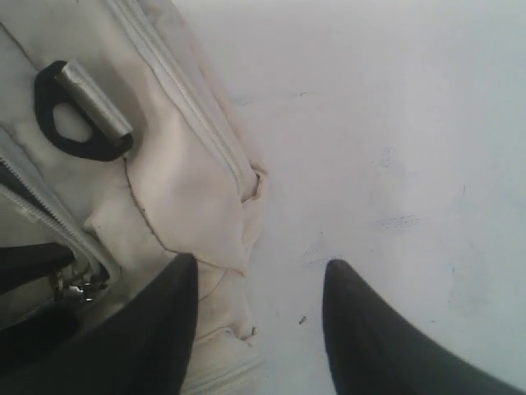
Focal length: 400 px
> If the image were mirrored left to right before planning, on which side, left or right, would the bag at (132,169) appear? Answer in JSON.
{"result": "right"}
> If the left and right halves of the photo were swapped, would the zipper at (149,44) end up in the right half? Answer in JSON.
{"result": "yes"}
